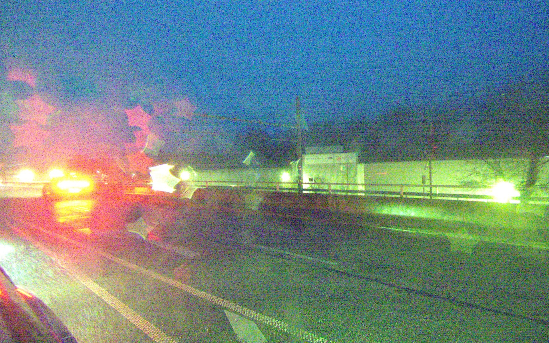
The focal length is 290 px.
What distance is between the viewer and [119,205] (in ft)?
48.8

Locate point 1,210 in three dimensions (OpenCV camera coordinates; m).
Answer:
(-12.57, 1.82, 13.35)

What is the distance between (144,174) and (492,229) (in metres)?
71.1

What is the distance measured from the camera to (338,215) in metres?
8.60

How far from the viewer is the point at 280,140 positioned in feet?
91.3

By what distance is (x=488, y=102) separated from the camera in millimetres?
24986

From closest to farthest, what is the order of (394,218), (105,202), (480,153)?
1. (394,218)
2. (105,202)
3. (480,153)

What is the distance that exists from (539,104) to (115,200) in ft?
101

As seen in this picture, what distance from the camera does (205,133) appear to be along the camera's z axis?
20.9m

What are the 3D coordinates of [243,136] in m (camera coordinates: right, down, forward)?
(-2.25, -2.76, 23.96)

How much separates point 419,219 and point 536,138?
2372 centimetres

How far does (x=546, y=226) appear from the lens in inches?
223

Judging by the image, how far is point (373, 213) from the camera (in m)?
7.98

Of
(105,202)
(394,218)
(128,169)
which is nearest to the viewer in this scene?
(394,218)

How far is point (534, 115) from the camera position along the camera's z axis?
2600 cm

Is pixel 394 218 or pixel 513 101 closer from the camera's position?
pixel 394 218

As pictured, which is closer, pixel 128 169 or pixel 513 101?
pixel 513 101

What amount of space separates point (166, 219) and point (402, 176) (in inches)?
1566

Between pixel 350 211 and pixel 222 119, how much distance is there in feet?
52.6

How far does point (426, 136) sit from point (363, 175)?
30.3 m

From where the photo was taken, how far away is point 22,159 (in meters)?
45.7

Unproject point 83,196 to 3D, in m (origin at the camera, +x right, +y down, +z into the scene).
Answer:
(-11.74, 1.61, 17.90)

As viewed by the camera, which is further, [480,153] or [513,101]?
[480,153]
